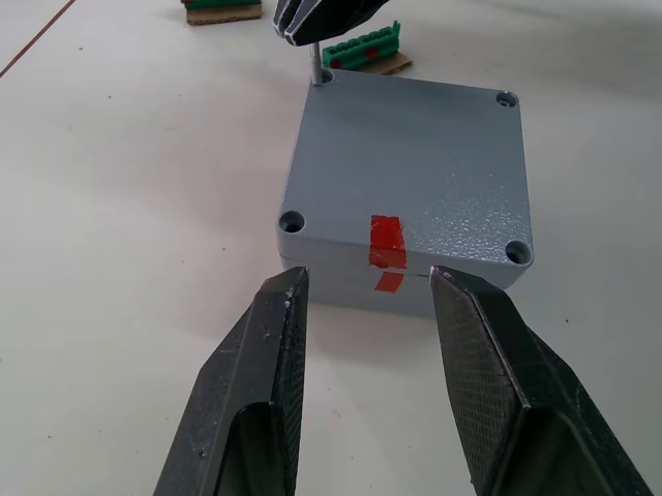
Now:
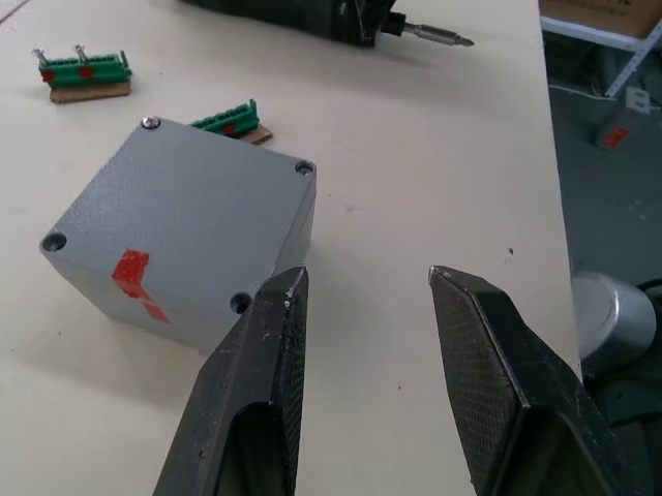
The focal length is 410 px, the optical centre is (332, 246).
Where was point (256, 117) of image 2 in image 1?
[397, 41]
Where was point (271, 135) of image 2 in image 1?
[410, 62]
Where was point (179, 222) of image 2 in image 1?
[375, 129]
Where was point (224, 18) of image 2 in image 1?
out of view
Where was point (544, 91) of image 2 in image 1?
out of view
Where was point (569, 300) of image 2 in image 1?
out of view
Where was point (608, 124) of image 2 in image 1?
out of view
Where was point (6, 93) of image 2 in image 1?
[143, 16]
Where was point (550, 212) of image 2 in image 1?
out of view
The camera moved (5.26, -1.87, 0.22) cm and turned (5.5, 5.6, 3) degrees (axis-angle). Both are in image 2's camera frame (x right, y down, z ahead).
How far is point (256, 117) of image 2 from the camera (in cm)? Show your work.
Match in image 1: (397, 41)
Lens distortion: small
Without the rotation = (397, 41) rotated by (-5.5, -5.6, -3) degrees = (345, 88)
Parallax in x = 345 - 256 = 89 px
Pixels from centre = 345 - 332 = 13 px
Depth = (focal length * move right - pixels from centre * move ahead) / parallax = (410 * 5.26 - 13 * 0.22) / 89 = (2156.6 - 2.86) / 89 = 2153.74 / 89 = 24.2 cm
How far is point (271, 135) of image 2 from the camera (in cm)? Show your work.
Match in image 1: (410, 62)
Lens distortion: small
Without the rotation = (410, 62) rotated by (-5.5, -5.6, -3) degrees = (359, 107)
Parallax in x = 359 - 271 = 88 px
Pixels from centre = 359 - 332 = 27 px
Depth = (focal length * move right - pixels from centre * move ahead) / parallax = (410 * 5.26 - 27 * 0.22) / 88 = (2156.6 - 5.94) / 88 = 2150.66 / 88 = 24.4 cm
